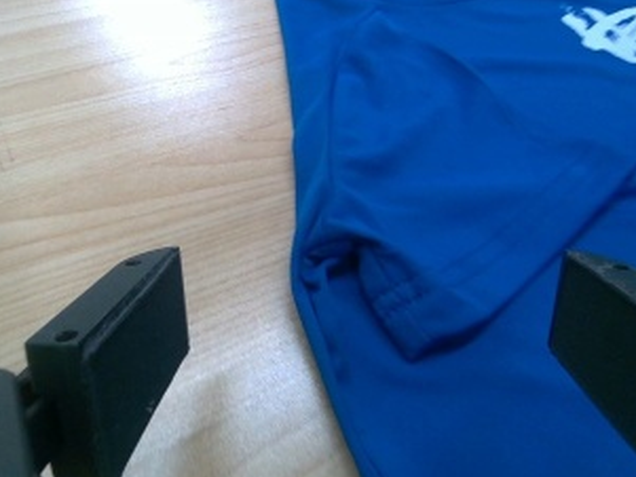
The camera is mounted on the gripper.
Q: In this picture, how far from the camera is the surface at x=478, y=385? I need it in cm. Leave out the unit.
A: 13.3
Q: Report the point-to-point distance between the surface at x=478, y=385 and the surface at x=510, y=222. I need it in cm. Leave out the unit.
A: 6.3
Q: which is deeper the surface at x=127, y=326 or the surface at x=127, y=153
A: surface at x=127, y=153
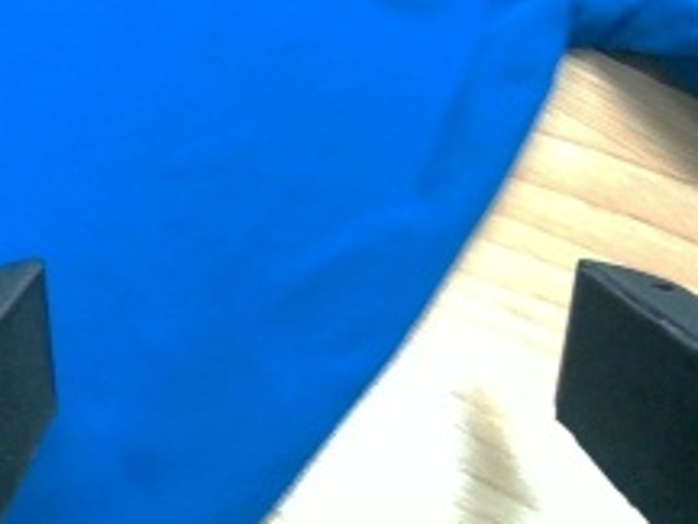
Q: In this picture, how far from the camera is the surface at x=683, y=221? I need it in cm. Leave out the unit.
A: 15.2
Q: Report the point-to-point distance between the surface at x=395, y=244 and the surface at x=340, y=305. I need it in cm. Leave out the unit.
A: 1.7
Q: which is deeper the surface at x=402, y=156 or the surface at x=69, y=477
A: surface at x=402, y=156
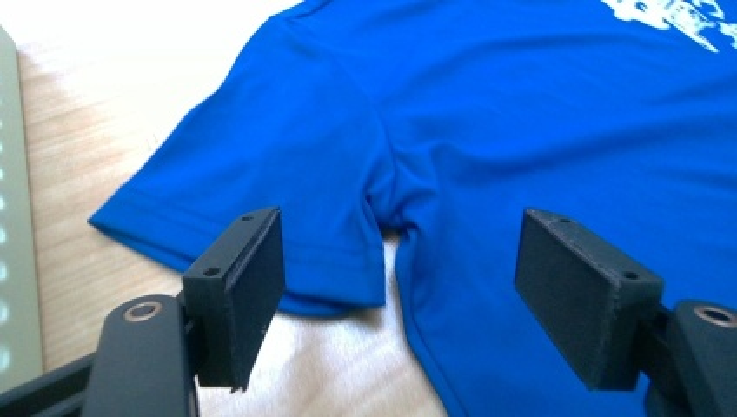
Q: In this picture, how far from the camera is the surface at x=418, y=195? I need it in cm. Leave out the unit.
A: 15.3
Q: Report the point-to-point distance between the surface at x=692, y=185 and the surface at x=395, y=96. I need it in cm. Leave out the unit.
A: 13.9
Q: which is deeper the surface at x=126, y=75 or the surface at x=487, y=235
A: surface at x=126, y=75
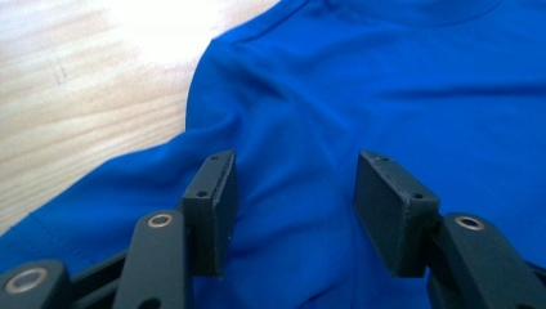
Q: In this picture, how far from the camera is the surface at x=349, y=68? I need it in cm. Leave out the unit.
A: 14.5
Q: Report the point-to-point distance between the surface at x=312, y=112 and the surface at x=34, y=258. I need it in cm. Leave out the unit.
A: 10.5
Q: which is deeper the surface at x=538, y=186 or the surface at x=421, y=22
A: surface at x=421, y=22
